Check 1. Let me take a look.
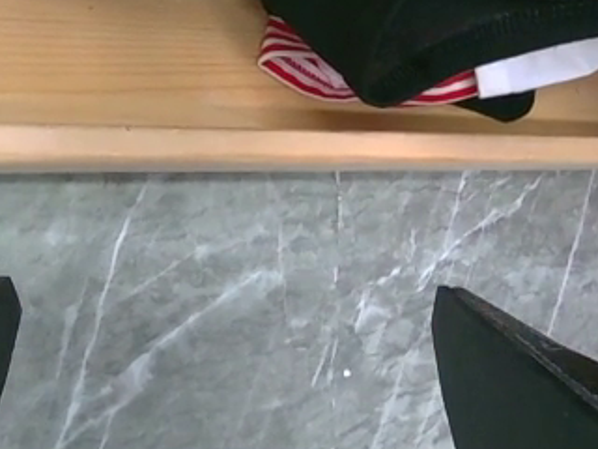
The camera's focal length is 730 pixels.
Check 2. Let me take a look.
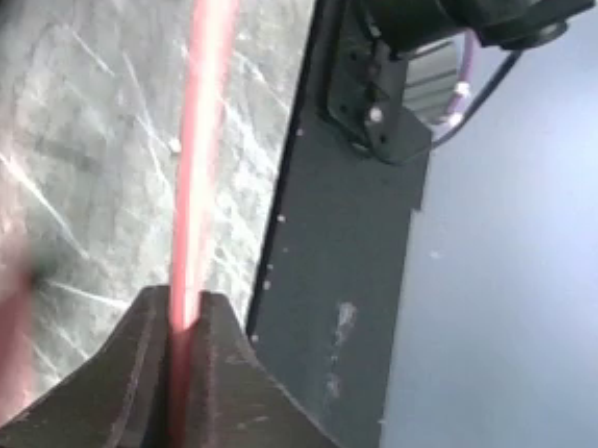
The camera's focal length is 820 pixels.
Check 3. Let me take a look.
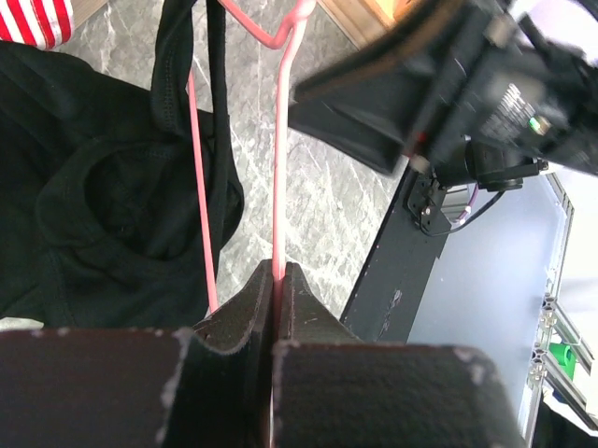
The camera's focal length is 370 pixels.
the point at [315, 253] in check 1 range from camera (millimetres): 407
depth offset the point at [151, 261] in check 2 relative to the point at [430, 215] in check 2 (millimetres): -181
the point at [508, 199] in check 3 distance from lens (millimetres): 715
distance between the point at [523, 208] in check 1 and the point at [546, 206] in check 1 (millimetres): 21
